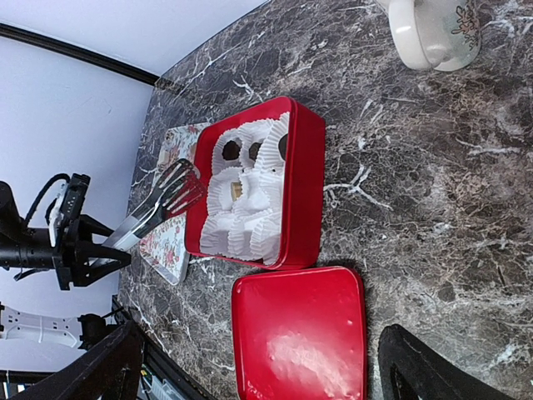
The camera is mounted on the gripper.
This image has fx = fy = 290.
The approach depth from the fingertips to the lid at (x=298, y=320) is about 5.8 inches.
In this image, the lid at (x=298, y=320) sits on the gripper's right.
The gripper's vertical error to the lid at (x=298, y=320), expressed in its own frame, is 6.3 inches down.
